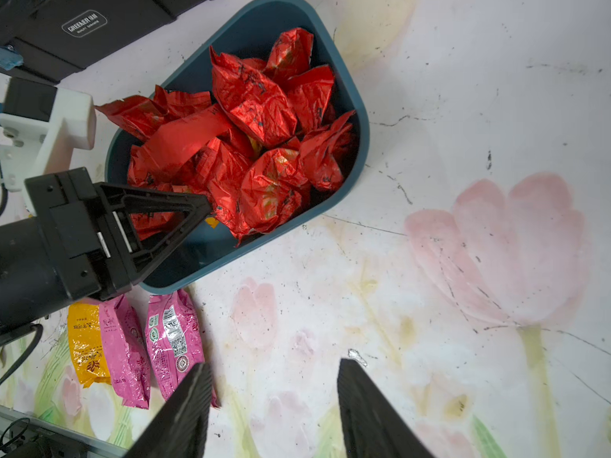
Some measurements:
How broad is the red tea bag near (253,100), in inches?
about 1.6 in
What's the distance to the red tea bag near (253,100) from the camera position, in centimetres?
about 20.6 cm
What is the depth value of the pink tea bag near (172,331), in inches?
about 11.1 in
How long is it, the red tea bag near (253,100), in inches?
about 3.1 in
